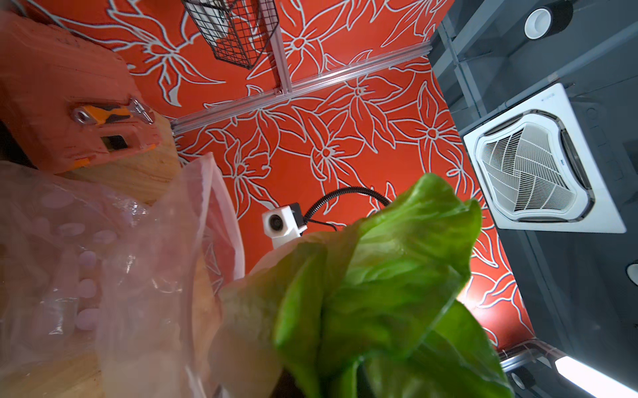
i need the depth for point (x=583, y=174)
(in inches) I'd estimate 54.2 in.
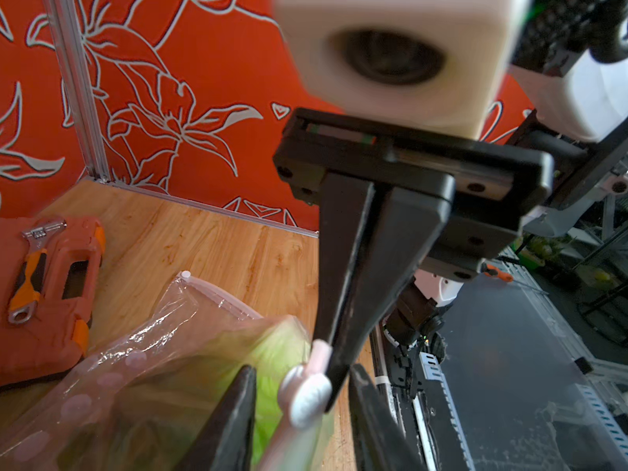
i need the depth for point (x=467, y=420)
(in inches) I'd estimate 19.1 in.
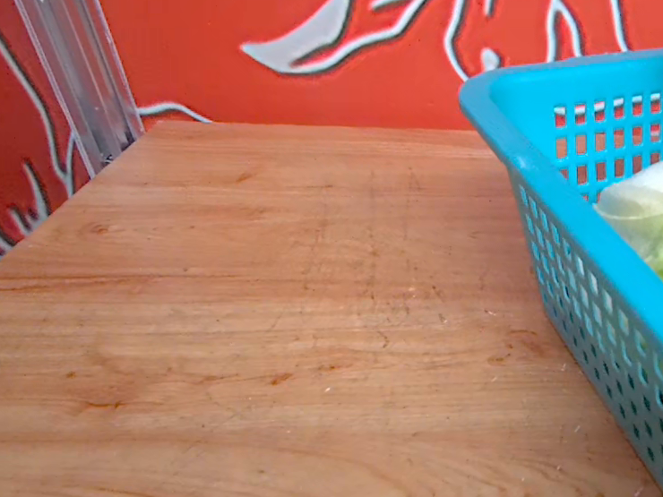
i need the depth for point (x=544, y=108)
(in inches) I'd estimate 10.3 in.
